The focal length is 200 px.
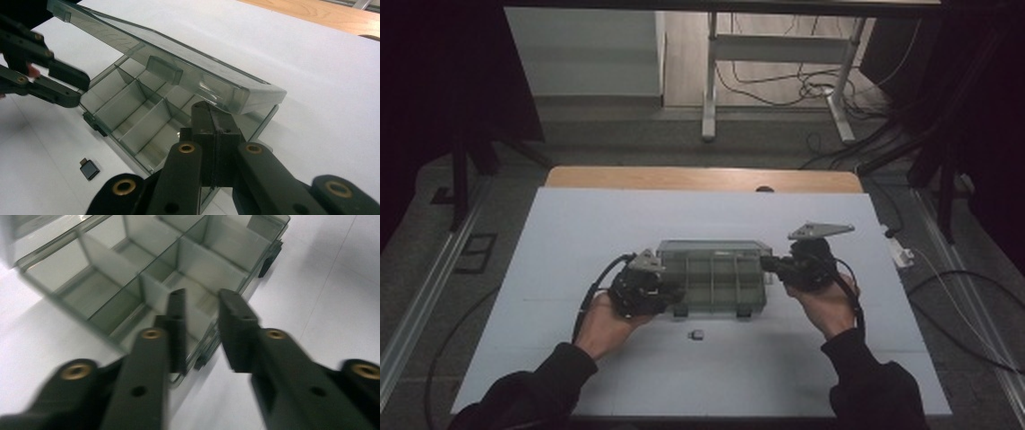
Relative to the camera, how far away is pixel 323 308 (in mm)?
199

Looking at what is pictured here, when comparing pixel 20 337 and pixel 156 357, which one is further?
pixel 20 337

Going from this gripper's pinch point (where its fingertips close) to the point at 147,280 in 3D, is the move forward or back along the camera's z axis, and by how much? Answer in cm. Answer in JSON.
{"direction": "forward", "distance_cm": 3.0}

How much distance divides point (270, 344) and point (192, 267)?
0.121 m

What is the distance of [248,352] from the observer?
85 millimetres

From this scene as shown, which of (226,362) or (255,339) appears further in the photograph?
(226,362)

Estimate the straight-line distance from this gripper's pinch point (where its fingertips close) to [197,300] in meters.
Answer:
0.075

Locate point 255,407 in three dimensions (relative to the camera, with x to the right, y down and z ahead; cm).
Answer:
(5.0, 6.5, 14.7)

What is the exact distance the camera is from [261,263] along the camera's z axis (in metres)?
0.161

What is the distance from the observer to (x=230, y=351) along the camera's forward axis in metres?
0.090

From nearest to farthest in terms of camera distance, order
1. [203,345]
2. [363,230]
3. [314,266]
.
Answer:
1. [203,345]
2. [314,266]
3. [363,230]

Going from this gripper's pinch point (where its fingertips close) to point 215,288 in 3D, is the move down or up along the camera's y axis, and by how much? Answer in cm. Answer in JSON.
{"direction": "up", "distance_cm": 2.7}

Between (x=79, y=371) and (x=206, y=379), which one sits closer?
(x=79, y=371)

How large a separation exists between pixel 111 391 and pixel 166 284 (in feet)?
0.423

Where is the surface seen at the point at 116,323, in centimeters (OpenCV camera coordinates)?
(-5.8, 0.1, 15.3)

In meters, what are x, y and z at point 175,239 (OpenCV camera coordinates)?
(-0.012, -0.069, 0.161)

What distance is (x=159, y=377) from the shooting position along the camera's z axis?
0.059 m

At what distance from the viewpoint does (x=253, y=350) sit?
0.083 metres

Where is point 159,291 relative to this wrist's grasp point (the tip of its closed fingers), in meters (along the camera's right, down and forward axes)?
(-0.026, -0.017, 0.031)

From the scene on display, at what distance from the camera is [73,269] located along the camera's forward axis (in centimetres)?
17.6

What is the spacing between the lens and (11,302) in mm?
157

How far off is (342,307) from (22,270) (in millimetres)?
280

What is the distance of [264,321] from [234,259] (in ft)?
0.236

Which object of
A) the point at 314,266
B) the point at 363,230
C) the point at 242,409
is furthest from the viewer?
the point at 363,230

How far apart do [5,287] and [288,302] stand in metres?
0.257

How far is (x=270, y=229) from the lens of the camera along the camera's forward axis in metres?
0.198

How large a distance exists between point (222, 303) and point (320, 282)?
6.90 inches
